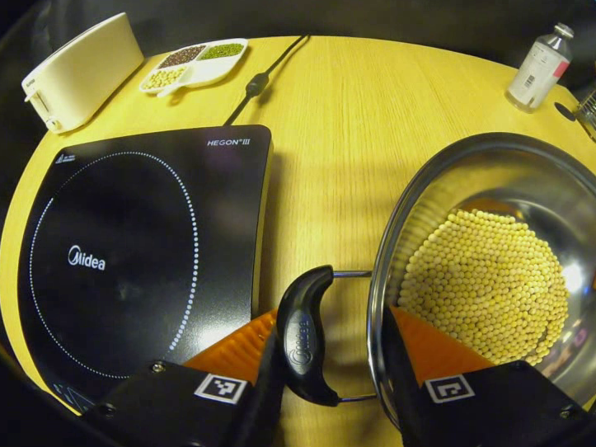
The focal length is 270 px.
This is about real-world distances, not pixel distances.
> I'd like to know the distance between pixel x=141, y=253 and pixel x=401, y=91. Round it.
0.32 meters.
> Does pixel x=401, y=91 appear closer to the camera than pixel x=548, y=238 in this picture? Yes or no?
No.
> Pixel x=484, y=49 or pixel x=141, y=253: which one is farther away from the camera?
Pixel x=484, y=49.
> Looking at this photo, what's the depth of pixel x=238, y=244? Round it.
0.15 meters.
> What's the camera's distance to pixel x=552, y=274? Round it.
0.16 meters.
